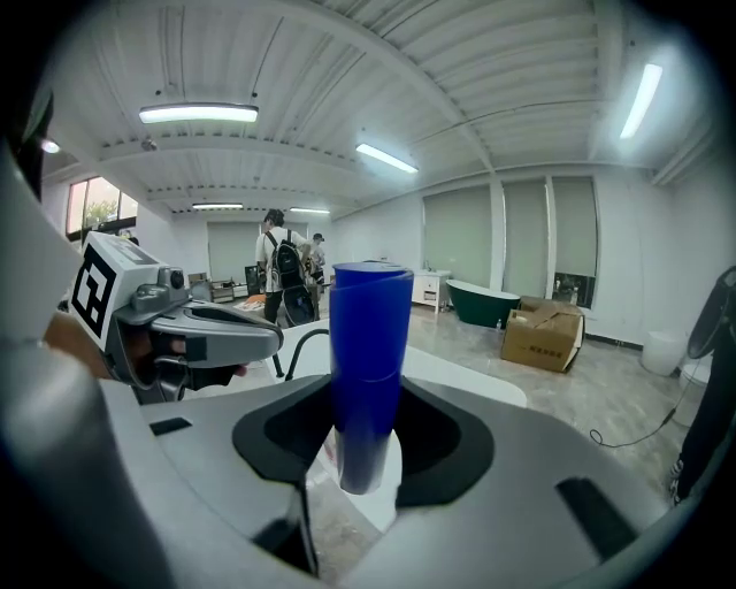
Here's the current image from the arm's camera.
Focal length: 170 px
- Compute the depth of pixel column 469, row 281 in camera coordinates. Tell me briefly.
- 11.2 feet or so.
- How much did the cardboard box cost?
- The photo can't tell me what the box cost.
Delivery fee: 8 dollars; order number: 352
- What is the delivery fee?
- 8 dollars
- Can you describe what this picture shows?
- A gripper holds a blue cylindrical object in a large white room, with people, a cardboard box and a dark green bathtub in the background.
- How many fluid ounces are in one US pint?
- 16 fluid ounces
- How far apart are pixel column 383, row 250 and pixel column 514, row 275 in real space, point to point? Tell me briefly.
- Just about 11.2 feet.
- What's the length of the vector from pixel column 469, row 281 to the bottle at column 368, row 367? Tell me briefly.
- Roughly 13.1 feet.
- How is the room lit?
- By bright ceiling tube lights
